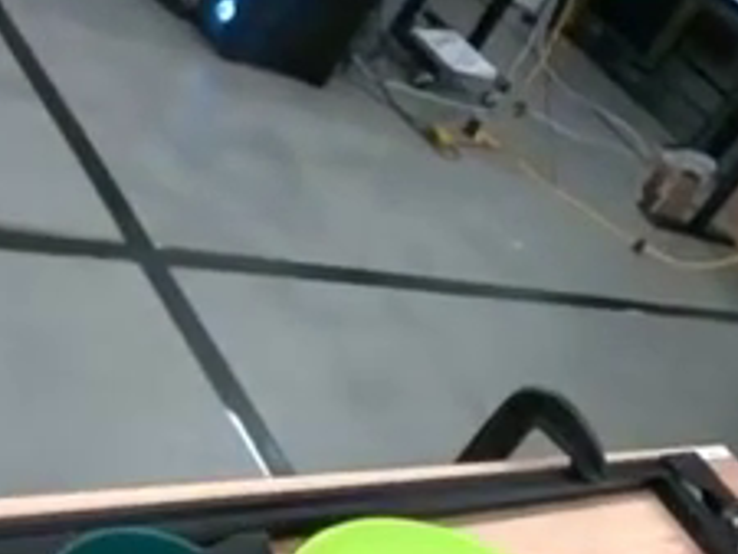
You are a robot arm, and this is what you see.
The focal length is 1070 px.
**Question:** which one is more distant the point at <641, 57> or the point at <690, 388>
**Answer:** point at <641, 57>

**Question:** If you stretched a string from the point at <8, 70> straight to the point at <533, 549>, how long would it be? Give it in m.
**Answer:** 2.35

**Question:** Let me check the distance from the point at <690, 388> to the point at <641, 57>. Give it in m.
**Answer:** 2.70

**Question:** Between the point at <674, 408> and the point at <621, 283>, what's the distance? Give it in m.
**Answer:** 0.72

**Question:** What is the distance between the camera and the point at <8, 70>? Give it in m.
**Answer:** 2.74

